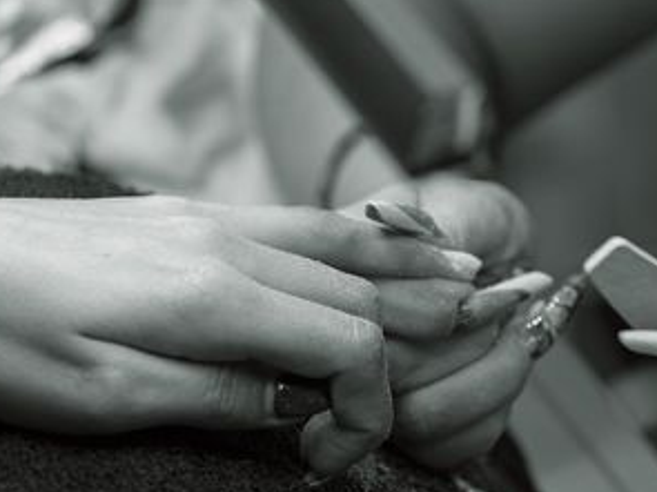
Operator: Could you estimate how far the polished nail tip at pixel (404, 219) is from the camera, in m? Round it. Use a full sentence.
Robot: The range from the camera to the polished nail tip at pixel (404, 219) is 0.53 m.
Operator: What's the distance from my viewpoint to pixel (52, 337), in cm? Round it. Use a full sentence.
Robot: The camera is separated from pixel (52, 337) by 47 cm.
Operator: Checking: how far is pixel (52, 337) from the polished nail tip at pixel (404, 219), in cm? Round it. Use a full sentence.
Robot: distance from pixel (52, 337) to the polished nail tip at pixel (404, 219) is roughly 10 cm
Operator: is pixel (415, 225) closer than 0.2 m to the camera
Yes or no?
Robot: No
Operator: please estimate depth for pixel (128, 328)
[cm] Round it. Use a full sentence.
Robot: Pixel (128, 328) has a depth from the camera of 47 cm.
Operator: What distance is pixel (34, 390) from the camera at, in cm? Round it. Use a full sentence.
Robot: Along the camera's viewing axis, pixel (34, 390) is 48 cm out.
